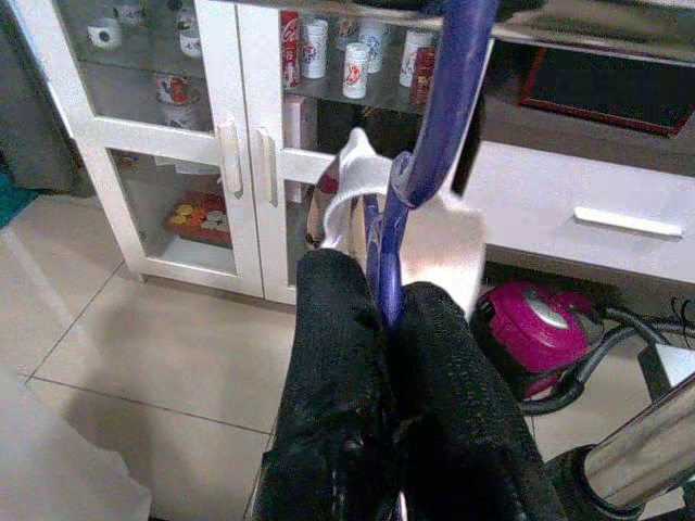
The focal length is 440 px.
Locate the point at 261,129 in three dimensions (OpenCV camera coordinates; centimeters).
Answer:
(-14.7, -21.4, 73.9)

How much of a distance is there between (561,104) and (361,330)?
2.421ft

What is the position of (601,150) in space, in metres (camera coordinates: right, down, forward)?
(0.391, -0.165, 0.675)

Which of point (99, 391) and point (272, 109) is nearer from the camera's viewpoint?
point (272, 109)

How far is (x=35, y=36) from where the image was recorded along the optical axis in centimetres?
70.5

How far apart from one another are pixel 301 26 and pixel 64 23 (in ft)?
1.238

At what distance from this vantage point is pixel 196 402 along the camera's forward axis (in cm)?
91.8

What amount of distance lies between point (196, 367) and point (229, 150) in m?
0.490

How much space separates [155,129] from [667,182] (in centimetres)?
87.1

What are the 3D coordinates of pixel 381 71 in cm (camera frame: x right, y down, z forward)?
(5.7, -31.6, 74.5)

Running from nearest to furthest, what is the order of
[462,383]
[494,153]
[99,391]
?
[462,383] → [494,153] → [99,391]

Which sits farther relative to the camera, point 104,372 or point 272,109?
point 104,372

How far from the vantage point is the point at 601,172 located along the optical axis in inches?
27.06

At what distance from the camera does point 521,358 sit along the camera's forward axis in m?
0.943

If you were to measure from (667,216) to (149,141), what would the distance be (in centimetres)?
92.0

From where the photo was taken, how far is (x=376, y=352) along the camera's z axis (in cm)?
6.6

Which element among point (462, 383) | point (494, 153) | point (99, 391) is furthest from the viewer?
point (99, 391)

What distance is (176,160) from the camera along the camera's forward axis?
0.883 meters

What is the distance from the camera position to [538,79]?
0.663 meters

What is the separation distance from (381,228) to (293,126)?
0.716 metres

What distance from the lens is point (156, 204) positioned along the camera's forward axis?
1.092 meters

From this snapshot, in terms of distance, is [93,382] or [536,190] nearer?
[536,190]

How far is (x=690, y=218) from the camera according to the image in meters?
0.710
